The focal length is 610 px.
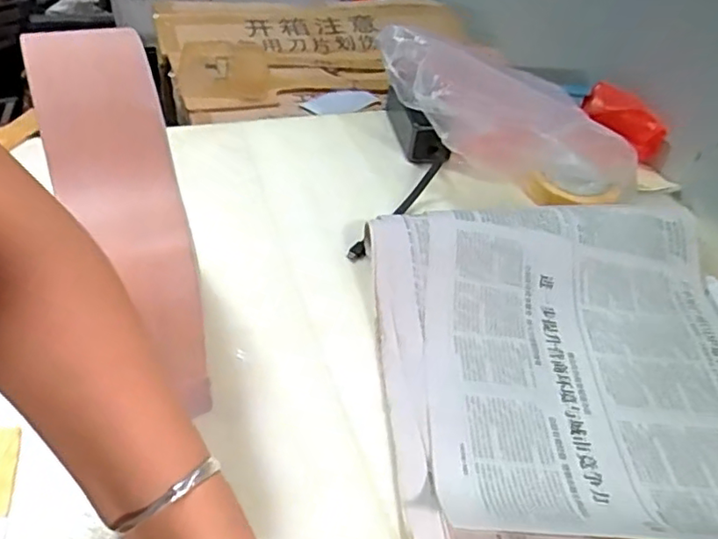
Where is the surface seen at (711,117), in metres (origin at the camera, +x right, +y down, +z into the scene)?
(0.389, -0.168, 0.676)

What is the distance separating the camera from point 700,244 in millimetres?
607

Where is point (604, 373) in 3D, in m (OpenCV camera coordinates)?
(0.201, 0.085, 0.501)

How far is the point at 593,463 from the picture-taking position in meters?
0.43

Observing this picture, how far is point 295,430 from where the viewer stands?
0.44 meters

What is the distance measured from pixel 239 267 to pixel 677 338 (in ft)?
1.28

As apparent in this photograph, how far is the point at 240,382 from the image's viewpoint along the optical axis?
18.42 inches

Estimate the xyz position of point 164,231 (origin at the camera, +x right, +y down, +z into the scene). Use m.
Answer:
(-0.109, -0.021, 0.344)

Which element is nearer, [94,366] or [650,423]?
[94,366]

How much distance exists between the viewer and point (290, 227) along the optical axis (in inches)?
23.74

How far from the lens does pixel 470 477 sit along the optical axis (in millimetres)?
415

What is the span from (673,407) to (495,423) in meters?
0.15

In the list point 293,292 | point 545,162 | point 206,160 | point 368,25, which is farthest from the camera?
point 368,25

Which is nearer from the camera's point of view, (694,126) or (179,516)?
(179,516)

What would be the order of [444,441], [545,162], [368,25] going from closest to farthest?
[444,441] < [545,162] < [368,25]

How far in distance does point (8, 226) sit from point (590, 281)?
47.1cm

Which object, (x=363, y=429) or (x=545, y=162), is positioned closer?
(x=363, y=429)

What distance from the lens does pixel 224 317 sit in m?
0.51

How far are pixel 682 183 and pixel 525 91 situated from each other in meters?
0.23

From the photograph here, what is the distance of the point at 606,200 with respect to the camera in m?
0.66

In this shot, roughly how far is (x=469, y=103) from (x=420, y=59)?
64 mm

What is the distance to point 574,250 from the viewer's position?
22.43 inches

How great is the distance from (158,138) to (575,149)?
41.4 cm
